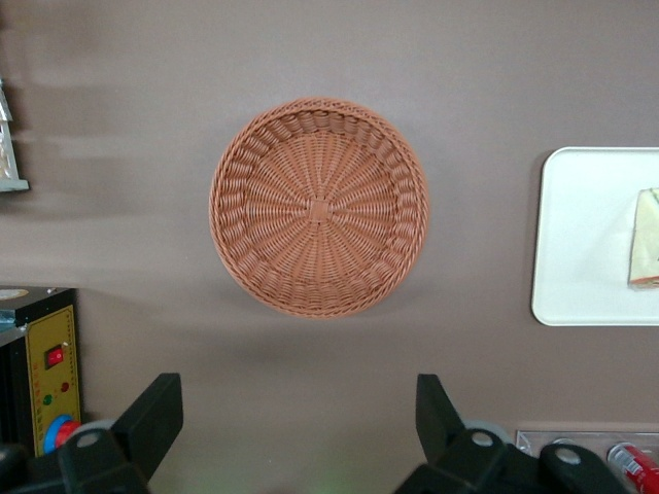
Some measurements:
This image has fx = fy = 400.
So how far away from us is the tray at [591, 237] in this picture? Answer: roughly 59.3 centimeters
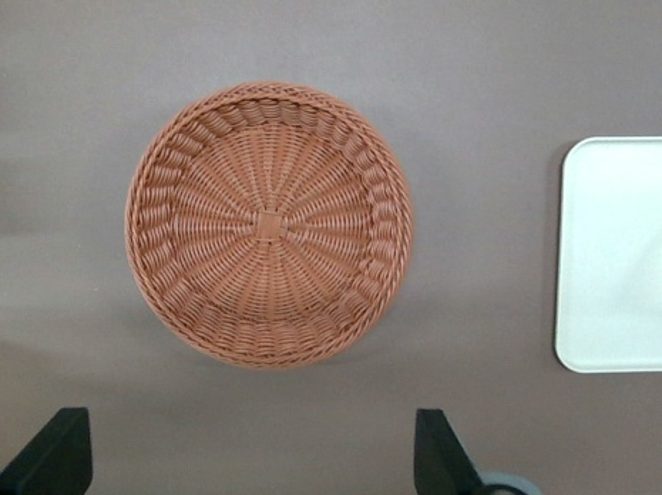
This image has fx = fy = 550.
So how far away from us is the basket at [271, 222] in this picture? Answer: roughly 60.1 centimeters
